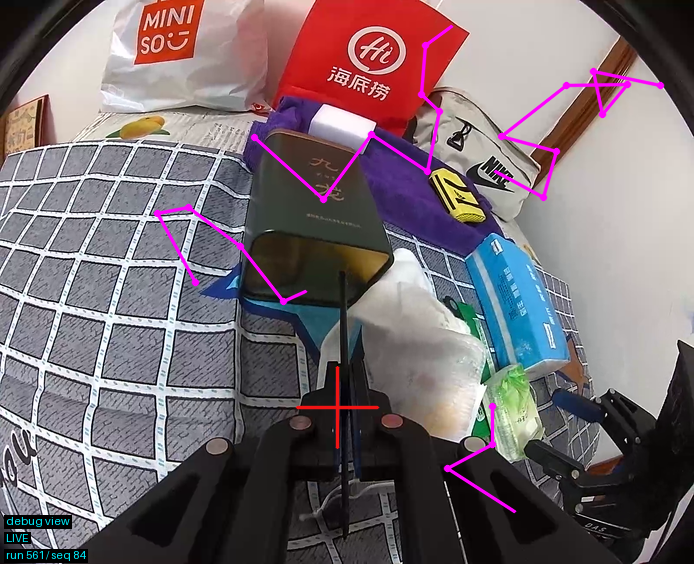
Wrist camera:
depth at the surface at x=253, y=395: 0.128 m
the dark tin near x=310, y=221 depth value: 0.127 m
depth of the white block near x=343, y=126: 0.289 m
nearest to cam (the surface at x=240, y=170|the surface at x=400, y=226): the surface at x=240, y=170
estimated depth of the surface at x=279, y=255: 0.131 m
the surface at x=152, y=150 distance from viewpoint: 0.161 m
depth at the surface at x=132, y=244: 0.135 m
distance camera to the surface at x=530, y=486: 0.044 m
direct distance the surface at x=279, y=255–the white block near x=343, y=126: 0.258 m
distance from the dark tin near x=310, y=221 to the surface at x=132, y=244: 0.125 m
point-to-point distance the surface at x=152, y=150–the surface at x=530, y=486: 0.306 m
